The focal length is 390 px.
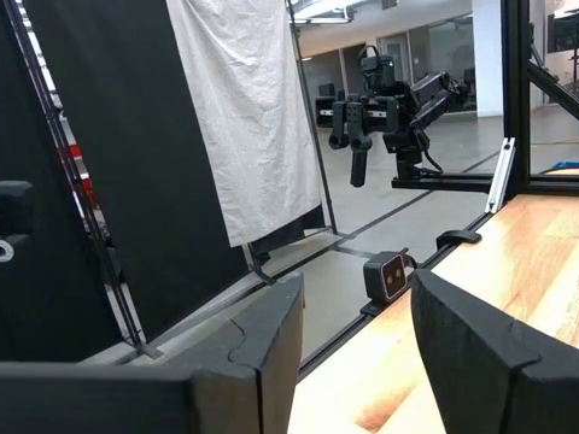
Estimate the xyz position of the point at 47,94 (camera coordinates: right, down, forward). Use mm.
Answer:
(-1016, -516, 1712)

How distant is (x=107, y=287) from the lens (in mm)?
1954

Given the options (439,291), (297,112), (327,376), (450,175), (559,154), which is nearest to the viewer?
(439,291)

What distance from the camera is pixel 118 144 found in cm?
193.0

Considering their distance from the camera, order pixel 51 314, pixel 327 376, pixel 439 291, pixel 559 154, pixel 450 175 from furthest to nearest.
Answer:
1. pixel 559 154
2. pixel 51 314
3. pixel 450 175
4. pixel 327 376
5. pixel 439 291

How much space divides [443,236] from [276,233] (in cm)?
232.2

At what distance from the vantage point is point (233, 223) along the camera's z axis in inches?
97.05

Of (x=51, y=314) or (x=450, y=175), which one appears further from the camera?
(x=51, y=314)

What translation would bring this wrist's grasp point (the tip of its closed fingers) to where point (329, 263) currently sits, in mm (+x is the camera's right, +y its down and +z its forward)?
(257, 292, 2497)

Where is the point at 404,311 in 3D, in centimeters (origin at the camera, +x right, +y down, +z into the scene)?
(13.0, 10.6, 42.9)

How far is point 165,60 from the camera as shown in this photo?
7.061 feet

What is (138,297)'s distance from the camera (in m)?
1.978

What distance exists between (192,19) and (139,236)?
1.268 meters

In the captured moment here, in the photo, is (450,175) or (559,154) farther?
(559,154)

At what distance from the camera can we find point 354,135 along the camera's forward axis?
758mm

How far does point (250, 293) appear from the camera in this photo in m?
2.432

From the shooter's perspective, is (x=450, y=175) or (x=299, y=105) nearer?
(x=450, y=175)

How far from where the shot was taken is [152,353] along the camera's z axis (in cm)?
197.8

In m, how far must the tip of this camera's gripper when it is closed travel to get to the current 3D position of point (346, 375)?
0.277

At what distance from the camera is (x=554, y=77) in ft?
2.047

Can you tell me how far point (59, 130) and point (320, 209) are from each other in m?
1.958

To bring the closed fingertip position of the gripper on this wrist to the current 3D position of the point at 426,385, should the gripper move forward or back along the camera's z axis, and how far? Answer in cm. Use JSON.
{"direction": "forward", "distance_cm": 21.2}

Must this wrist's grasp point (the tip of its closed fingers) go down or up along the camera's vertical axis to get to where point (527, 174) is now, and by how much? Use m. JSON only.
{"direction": "up", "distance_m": 0.100}

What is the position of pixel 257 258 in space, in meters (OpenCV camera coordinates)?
(-0.212, 0.285, 2.687)

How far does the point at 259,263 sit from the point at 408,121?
6.610 feet

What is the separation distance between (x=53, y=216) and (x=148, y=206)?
1.387 ft

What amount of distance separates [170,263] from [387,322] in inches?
73.39
